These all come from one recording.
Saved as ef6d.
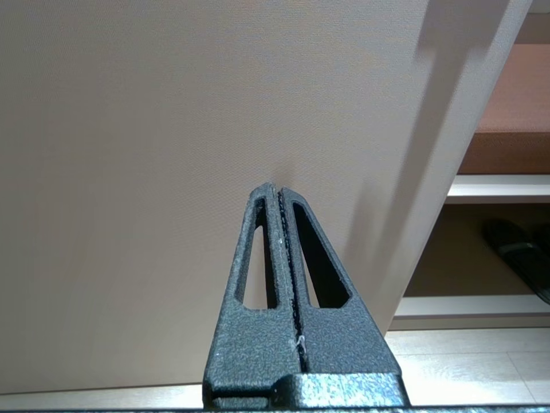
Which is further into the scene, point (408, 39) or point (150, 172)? point (150, 172)
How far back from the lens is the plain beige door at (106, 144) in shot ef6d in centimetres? 40.5
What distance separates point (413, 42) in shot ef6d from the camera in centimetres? 37.0
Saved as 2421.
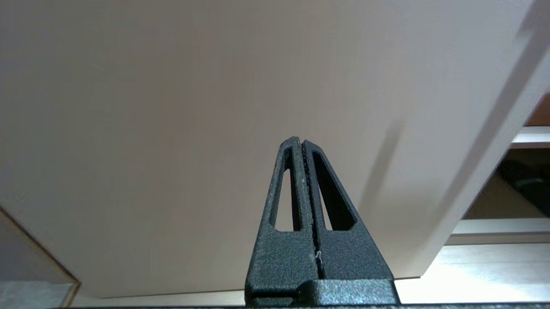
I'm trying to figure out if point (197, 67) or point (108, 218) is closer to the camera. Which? point (197, 67)
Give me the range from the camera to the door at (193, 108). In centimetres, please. 41.4
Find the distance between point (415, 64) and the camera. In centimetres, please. 37.6
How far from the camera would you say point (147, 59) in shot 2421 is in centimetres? 36.5
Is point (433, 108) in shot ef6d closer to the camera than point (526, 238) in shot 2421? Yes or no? Yes.
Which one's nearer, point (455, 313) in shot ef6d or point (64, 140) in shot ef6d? point (64, 140) in shot ef6d
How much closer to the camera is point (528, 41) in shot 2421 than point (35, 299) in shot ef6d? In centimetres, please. 20.7
